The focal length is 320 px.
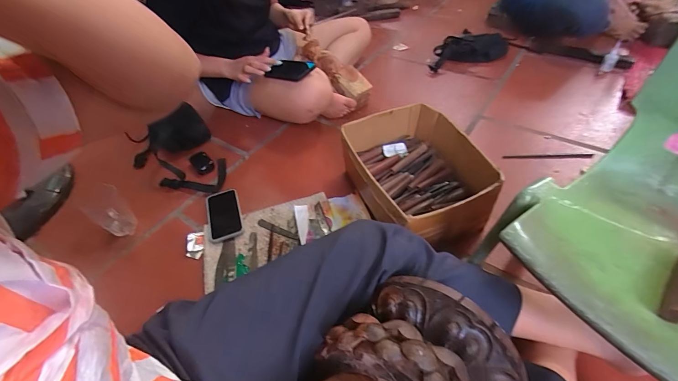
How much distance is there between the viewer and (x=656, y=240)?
40.2 cm

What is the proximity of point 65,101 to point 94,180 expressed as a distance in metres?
0.883

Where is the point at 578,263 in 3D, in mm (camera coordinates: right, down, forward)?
(278, 84, 373)

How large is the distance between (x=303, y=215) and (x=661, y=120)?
635 millimetres

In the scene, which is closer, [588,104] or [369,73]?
[588,104]

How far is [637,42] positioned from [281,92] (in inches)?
51.42

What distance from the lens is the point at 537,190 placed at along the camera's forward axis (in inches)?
17.44

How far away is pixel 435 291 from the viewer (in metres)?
0.385

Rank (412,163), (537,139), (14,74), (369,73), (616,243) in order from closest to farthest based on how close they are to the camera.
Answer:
(14,74) < (616,243) < (412,163) < (537,139) < (369,73)

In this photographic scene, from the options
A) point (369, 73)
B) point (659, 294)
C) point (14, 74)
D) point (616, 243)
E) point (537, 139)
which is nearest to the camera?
point (14, 74)

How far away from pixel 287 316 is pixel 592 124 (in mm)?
990

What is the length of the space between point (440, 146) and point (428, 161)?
6.1 centimetres

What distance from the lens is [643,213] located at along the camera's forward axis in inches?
16.98

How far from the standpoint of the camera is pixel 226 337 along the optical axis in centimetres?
37.7

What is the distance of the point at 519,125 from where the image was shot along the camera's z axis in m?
0.944

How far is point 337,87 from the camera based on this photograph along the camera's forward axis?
3.401 feet

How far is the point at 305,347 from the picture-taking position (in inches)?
15.56

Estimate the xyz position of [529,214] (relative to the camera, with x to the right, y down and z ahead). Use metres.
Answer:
(0.248, 0.032, 0.418)

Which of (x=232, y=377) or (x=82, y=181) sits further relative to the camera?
(x=82, y=181)

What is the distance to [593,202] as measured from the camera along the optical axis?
0.438 meters

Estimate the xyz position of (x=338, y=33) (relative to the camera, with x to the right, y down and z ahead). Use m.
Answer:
(-0.003, -0.580, 1.188)

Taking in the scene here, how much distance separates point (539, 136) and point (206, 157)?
94.6 cm

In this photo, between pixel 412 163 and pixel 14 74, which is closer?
pixel 14 74
